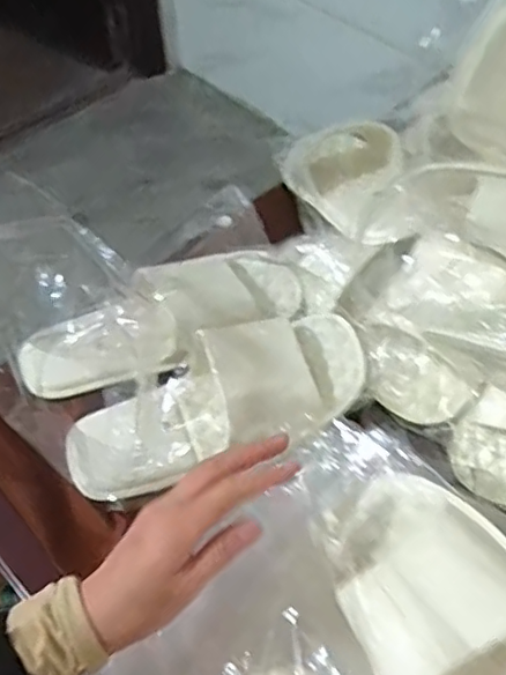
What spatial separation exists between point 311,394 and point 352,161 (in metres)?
0.348

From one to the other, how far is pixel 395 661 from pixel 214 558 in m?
0.120

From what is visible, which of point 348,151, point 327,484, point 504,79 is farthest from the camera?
point 348,151

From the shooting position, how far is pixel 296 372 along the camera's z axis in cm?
53.4

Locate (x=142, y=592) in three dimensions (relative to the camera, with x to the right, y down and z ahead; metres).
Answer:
(-0.062, 0.144, 0.368)

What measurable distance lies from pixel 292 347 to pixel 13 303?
1194mm

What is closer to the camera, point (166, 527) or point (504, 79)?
point (166, 527)

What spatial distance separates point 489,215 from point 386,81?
1507 mm

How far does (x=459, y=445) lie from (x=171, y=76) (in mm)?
1864

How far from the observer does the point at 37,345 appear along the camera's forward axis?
0.610 meters

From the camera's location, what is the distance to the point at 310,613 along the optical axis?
43.0 centimetres

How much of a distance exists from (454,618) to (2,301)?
4.610ft

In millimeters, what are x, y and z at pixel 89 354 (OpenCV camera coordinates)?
(-142, 16, 592)

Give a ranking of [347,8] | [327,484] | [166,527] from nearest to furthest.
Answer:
[166,527], [327,484], [347,8]

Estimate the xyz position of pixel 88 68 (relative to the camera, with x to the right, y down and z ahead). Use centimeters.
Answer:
(-56.2, -89.6, 245.4)

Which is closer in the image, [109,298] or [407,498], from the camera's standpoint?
[407,498]

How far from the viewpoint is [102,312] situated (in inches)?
22.88

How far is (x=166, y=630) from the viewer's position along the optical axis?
1.452ft

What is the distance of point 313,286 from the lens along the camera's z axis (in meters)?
0.630

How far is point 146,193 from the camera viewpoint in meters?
2.017

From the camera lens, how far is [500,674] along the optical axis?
0.403 m

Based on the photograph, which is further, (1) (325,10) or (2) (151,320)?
(1) (325,10)

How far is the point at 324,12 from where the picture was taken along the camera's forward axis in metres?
2.008
